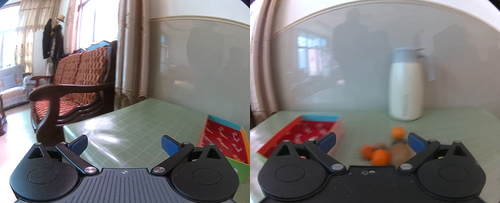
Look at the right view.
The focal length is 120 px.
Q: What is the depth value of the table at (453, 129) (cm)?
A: It's 31.5 cm away.
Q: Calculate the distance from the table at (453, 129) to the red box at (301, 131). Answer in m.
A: It comes to 0.520 m.
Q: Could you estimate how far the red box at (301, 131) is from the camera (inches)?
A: Depth: 13.7 in.
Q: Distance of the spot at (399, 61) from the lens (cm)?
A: Depth: 36.3 cm.
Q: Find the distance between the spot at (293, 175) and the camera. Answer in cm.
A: It's about 4.1 cm away.
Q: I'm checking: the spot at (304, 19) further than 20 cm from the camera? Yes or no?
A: yes
